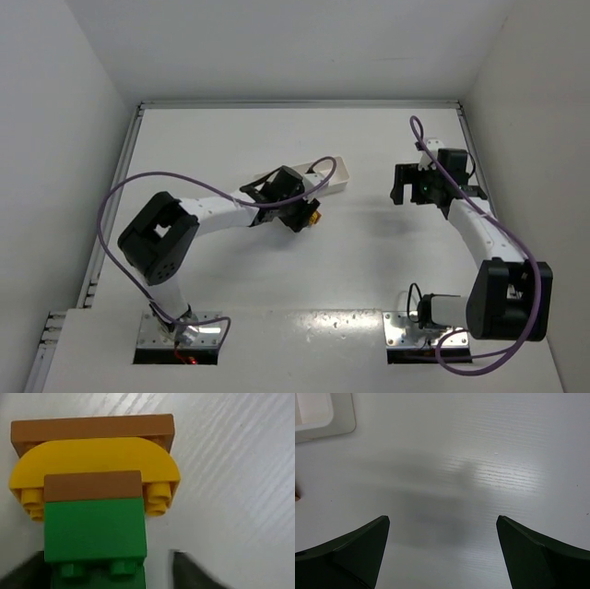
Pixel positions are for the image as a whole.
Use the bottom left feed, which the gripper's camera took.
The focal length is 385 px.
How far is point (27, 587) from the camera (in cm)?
10.9
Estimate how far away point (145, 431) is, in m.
0.142
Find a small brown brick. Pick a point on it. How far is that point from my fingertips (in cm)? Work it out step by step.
Where the fingertips would meet: at (110, 560), depth ≈ 14.9 cm
Small brown brick: at (93, 484), depth ≈ 12.5 cm
Ahead = object depth - fingertip depth = 12.5 - 14.9 = -2.4 cm
Right of the fingertips ≈ -0.4 cm
Down from the fingertips ≈ -2.7 cm
Straight-line distance = sqrt(ahead^2 + right^2 + down^2) = sqrt((-2.4)^2 + (-0.4)^2 + (-2.7)^2) = 3.6 cm
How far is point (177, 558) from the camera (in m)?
0.135
